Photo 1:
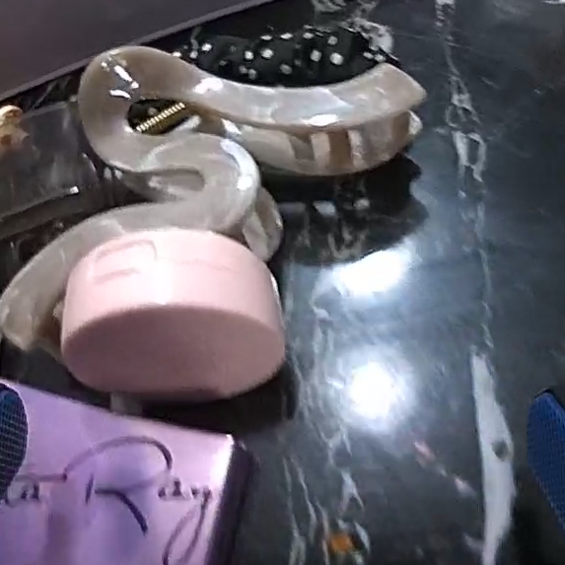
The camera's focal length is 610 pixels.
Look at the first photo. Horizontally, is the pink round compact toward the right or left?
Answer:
Left
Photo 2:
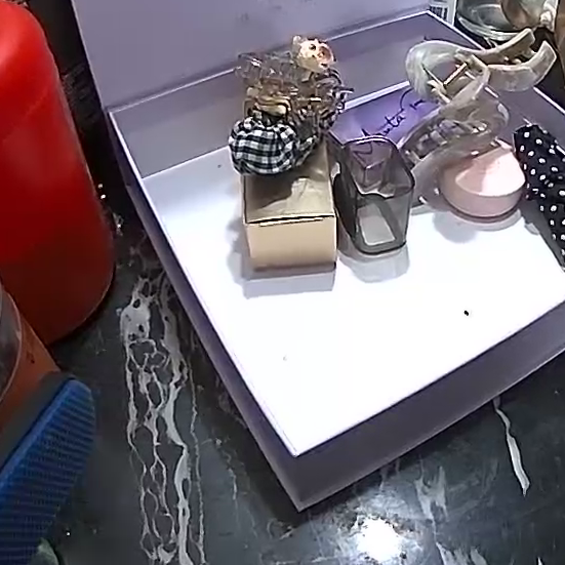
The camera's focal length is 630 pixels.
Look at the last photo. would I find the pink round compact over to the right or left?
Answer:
Right
